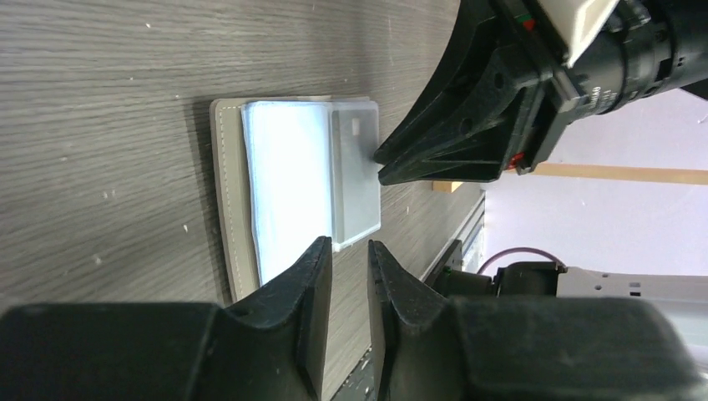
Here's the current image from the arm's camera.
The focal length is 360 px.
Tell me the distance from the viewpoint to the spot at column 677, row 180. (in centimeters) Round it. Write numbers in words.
forty centimetres
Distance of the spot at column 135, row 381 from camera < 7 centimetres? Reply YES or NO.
YES
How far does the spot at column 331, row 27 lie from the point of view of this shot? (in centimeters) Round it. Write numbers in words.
twenty-two centimetres
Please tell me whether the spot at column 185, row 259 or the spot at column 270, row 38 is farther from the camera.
the spot at column 270, row 38
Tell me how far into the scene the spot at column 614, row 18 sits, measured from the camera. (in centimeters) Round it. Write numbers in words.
eighteen centimetres
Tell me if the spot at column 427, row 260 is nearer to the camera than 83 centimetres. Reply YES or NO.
YES
